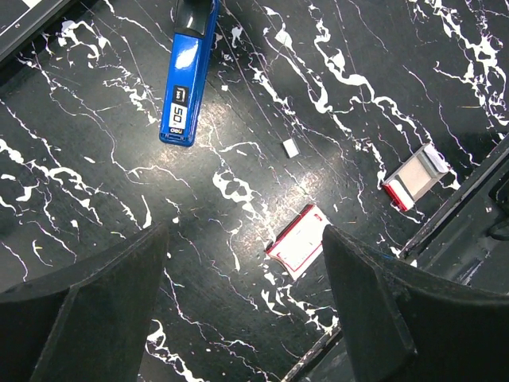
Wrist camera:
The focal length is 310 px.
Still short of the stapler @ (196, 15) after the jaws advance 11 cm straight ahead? Yes
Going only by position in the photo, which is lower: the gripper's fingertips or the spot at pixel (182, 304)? The spot at pixel (182, 304)
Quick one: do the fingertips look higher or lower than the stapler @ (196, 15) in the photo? Lower
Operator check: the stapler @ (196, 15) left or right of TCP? left
